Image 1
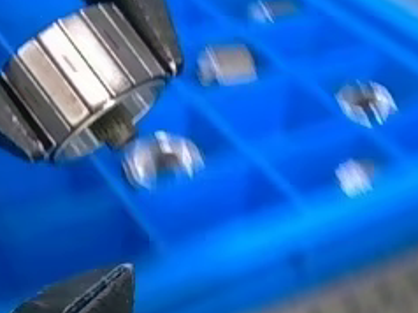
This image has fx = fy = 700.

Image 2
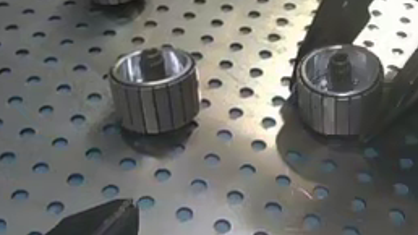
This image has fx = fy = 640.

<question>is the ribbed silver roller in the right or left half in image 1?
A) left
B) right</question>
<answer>A)</answer>
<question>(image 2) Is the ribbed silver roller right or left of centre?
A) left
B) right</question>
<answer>B)</answer>
